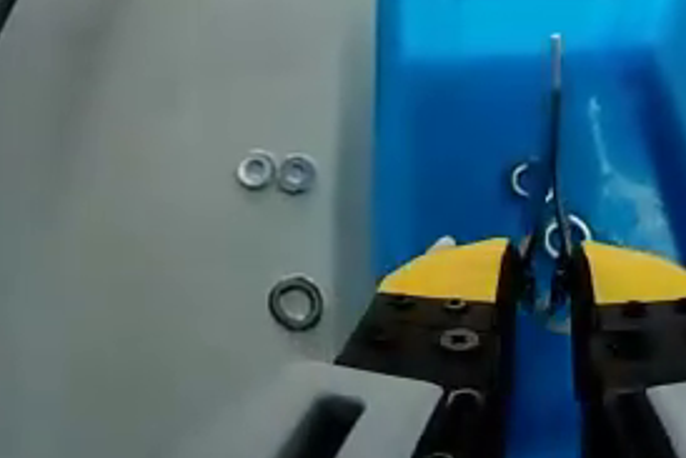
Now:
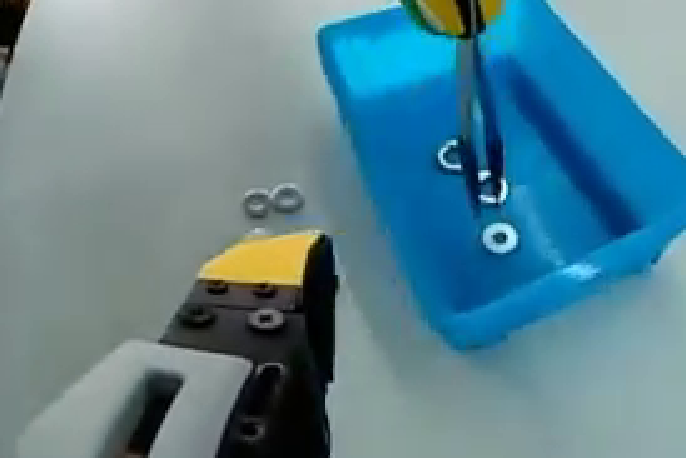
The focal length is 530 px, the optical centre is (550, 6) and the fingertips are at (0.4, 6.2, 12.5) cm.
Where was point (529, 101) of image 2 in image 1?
[656, 122]
